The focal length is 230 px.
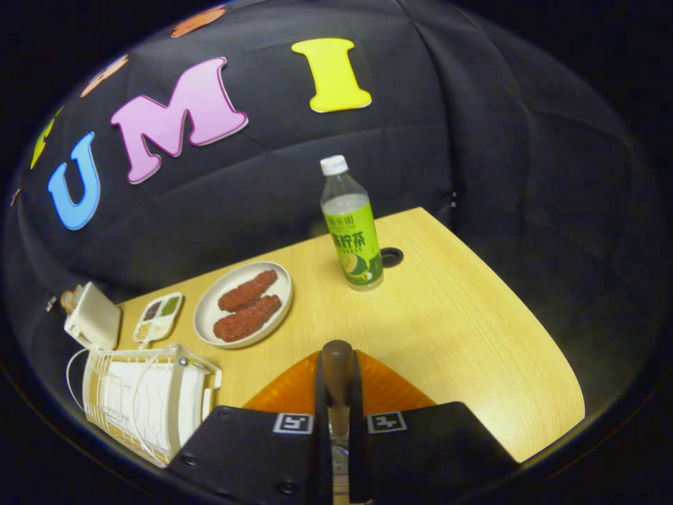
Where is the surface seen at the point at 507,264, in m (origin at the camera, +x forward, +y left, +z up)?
(0.584, -0.543, -0.038)

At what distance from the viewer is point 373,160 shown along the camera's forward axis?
55.9 centimetres

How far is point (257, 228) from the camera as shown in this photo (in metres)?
0.567

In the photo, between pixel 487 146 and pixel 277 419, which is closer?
pixel 277 419

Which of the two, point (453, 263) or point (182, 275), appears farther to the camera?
point (182, 275)

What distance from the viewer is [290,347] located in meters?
0.275

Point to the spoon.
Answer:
(338, 369)

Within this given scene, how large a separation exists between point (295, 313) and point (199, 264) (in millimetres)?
412

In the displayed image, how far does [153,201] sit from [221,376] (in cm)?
51.0

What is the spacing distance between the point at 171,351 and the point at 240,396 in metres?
0.111

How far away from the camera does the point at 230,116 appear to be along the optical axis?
40.1 centimetres

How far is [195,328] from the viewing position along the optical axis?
303 millimetres

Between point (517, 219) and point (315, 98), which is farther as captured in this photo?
point (517, 219)

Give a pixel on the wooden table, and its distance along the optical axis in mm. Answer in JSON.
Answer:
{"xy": [460, 330], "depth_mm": 226}

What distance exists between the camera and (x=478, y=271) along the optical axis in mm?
287

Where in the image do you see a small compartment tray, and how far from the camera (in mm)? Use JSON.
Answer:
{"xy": [160, 317], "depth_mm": 378}

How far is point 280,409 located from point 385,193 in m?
0.631

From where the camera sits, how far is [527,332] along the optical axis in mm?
181

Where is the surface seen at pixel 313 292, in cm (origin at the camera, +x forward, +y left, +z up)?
(35.4, 3.6, -7.1)

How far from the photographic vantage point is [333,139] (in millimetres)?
503
